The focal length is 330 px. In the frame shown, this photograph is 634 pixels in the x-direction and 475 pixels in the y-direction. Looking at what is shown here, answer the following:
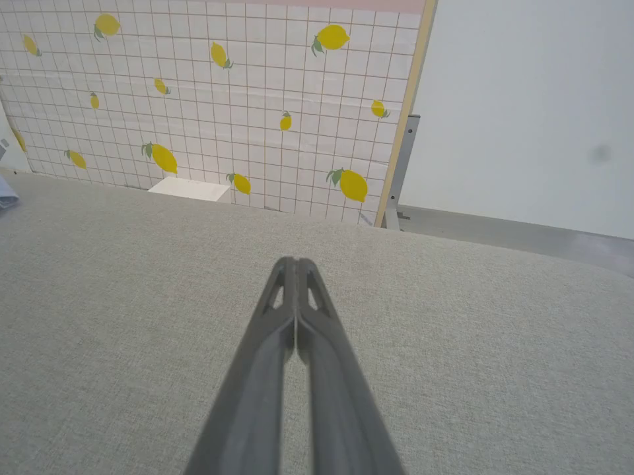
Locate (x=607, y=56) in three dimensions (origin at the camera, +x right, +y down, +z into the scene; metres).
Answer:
(0.721, -0.451, 0.838)

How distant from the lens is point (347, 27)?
2.391 feet

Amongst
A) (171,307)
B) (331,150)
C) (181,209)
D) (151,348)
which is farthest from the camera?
(331,150)

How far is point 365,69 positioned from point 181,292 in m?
0.69

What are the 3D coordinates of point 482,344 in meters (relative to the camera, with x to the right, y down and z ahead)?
(0.139, 0.091, 0.288)

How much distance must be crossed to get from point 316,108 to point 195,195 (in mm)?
417

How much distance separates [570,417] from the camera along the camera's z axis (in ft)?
0.80

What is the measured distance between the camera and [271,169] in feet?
3.08

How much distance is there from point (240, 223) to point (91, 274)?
0.18 metres

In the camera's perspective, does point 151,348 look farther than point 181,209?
No

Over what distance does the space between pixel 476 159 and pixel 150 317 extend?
102.5 cm

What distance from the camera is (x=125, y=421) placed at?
7.79 inches

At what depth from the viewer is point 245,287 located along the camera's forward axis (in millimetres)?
309

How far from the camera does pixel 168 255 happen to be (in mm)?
338

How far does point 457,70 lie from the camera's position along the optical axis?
904 mm

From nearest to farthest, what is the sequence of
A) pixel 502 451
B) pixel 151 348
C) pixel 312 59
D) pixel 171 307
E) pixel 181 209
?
pixel 502 451 → pixel 151 348 → pixel 171 307 → pixel 181 209 → pixel 312 59

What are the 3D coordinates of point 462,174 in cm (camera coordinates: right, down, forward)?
(45.0, -19.6, 105.2)

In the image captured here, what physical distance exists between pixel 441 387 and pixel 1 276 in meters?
0.41

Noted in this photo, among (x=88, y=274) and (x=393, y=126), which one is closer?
(x=88, y=274)

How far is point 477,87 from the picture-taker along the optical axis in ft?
3.01

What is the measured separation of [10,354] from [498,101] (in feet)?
3.67

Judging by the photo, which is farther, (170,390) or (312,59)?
(312,59)

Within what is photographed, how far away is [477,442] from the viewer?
21.8cm
